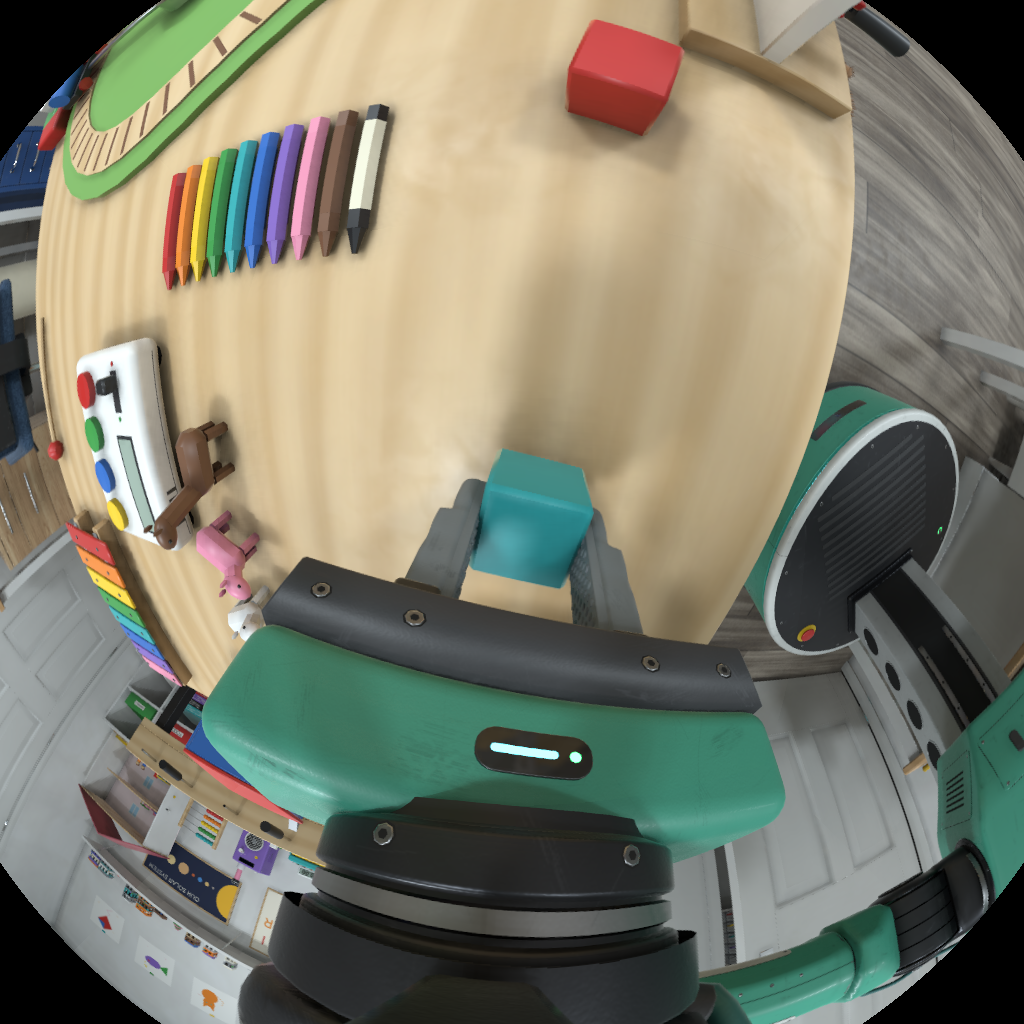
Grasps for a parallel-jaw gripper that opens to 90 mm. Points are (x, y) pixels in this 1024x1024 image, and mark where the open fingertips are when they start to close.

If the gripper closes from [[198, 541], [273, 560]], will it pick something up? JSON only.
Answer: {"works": true}

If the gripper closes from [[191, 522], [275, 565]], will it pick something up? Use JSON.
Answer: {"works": true}

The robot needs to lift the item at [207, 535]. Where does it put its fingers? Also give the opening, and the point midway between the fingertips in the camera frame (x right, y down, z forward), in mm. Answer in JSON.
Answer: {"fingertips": [[192, 521], [279, 588]], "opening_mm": 90, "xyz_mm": [-204, 31, 220]}

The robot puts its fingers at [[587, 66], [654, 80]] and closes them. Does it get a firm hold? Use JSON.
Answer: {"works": false, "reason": "too_narrow"}

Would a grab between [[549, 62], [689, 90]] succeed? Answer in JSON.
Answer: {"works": true}

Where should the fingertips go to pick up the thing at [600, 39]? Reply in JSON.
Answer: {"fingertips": [[550, 72], [682, 115]]}

